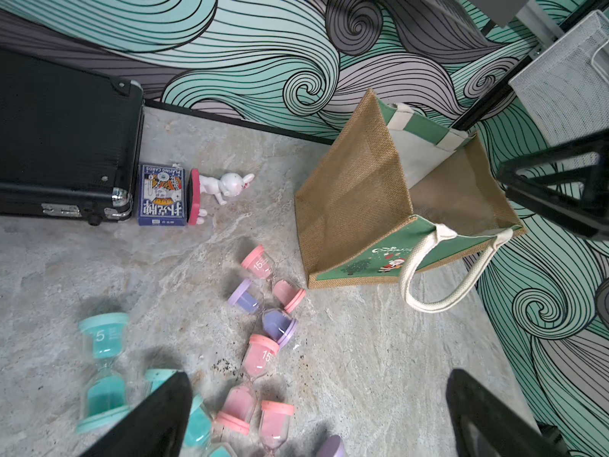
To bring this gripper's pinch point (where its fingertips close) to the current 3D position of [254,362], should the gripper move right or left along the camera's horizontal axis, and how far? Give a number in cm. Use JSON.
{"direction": "left", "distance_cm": 6.8}

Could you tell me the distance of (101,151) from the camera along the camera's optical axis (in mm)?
337

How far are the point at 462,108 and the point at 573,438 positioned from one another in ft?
2.59

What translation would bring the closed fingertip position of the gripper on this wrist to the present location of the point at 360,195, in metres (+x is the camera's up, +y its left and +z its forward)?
(0.093, -0.070, 0.242)

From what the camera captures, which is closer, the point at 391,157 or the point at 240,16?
the point at 391,157

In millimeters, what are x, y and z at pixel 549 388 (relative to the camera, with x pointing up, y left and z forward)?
(-355, -581, 567)

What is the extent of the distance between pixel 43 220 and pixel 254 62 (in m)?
0.40

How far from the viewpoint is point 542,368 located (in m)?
0.58

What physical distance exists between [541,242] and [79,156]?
888 millimetres

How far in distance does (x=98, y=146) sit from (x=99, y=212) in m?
0.08

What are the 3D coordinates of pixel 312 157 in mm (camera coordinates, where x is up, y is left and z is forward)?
(155, -20, 598)

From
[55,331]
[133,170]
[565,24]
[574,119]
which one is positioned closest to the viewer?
[55,331]

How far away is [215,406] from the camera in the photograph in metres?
0.32

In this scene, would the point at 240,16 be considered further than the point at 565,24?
No

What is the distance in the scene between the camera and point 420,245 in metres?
0.28

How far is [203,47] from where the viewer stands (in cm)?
45.1

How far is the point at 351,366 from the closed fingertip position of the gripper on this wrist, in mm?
364

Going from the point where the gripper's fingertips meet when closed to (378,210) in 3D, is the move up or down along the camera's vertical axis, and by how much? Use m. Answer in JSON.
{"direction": "up", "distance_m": 0.072}

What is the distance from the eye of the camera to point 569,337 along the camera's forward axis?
0.54m

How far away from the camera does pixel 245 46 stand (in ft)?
1.53

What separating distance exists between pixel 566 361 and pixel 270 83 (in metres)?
0.87

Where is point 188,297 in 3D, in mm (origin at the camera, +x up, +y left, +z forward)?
(-89, 159, 360)

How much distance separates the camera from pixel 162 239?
38.0 cm

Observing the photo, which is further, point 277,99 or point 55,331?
point 277,99

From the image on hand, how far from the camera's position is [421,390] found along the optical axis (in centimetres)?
44.8

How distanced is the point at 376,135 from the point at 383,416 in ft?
1.32

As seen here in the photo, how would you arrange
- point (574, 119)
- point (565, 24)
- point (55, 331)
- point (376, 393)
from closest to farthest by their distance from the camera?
point (55, 331) → point (376, 393) → point (574, 119) → point (565, 24)
